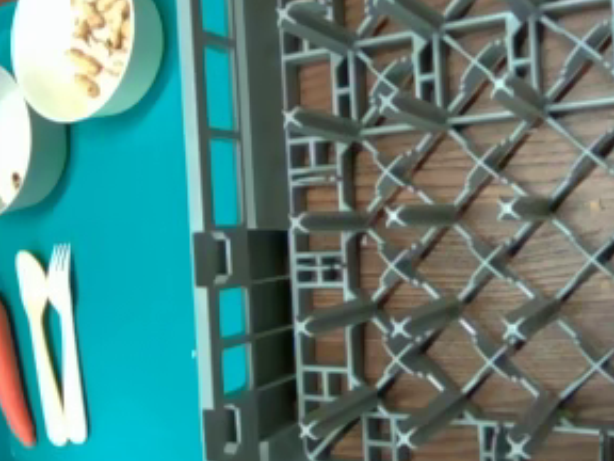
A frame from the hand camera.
Input: Find the real distance, not the image one, between pixel column 525, row 126 and pixel column 559, row 359. In cm, please.
Output: 12.5 cm
Input: Checking: how far is pixel column 527, row 344 from my camera right now? In cm, please.
Output: 37.7 cm
Input: Need depth of pixel column 559, row 359 from the camera. In cm, please.
Output: 36.8 cm
Input: how far away is pixel column 354, row 193 from the camera in this shot
In cm, please.
Output: 42.5 cm
Input: camera to pixel column 69, row 5 distance pls
In cm, please.
Output: 52.4 cm
Input: Need depth of pixel column 97, row 284 from the camera. In cm, please.
Output: 54.1 cm
Input: What is the distance between the camera and pixel column 229, row 65? In cm, please.
Output: 40.1 cm
